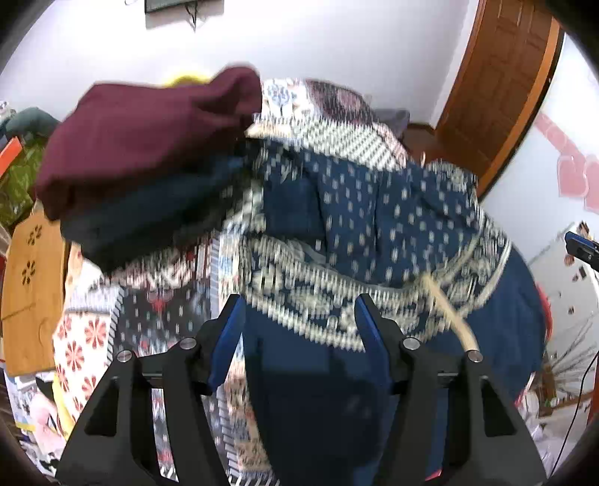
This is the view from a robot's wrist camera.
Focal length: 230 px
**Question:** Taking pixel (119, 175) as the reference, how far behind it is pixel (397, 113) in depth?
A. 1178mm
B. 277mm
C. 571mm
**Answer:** A. 1178mm

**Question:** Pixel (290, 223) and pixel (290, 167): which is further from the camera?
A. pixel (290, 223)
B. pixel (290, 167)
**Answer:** B. pixel (290, 167)

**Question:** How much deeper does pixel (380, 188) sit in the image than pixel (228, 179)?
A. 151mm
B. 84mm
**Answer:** B. 84mm

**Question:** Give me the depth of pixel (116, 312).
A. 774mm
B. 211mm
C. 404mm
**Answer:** B. 211mm

